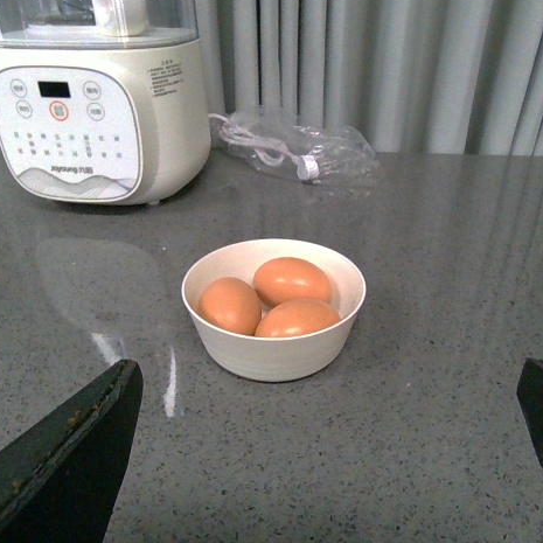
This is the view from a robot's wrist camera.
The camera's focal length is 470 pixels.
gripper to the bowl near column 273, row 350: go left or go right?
In the photo, the bowl near column 273, row 350 is found to the left of the gripper.

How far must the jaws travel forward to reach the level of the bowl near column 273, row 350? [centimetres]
Projected onto the approach axis, the distance from the fingertips to the bowl near column 273, row 350 comes to 12.8 cm.

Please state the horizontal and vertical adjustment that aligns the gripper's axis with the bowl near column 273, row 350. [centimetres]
The sideways and vertical offset from the gripper's axis to the bowl near column 273, row 350 is 1.4 cm left and 10.2 cm down.

